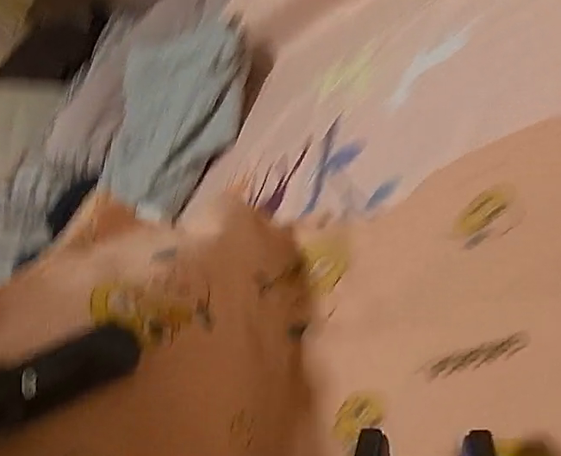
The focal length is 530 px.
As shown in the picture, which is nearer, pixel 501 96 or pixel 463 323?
pixel 463 323

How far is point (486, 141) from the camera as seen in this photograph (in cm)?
21.5

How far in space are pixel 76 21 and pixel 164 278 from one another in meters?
1.570

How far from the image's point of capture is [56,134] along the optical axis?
37.45 inches

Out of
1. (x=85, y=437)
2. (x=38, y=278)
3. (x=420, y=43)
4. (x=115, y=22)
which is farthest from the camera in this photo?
(x=115, y=22)

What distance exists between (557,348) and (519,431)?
2.7cm

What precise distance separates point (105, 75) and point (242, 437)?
0.942 meters

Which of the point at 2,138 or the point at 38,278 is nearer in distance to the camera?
the point at 38,278

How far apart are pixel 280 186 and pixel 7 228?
78.5 centimetres

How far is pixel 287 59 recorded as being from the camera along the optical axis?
1.894 feet

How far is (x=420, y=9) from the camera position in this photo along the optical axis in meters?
0.360

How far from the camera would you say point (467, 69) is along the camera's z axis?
0.262 metres

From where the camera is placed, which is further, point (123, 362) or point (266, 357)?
point (266, 357)

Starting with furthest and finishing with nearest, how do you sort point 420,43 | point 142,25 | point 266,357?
point 142,25 → point 420,43 → point 266,357

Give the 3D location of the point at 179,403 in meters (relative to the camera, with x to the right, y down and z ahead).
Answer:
(-0.038, 0.060, 0.180)

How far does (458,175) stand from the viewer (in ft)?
0.703

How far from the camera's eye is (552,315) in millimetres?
139

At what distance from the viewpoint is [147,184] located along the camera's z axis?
23.95 inches

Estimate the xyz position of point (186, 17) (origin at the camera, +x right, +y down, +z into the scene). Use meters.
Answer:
(-0.234, -0.474, 1.124)

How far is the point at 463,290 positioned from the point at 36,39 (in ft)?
5.394

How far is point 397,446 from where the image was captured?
16.1 centimetres

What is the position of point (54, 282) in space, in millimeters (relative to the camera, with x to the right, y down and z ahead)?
(-88, 17, 190)

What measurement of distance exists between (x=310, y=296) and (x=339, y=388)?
60mm
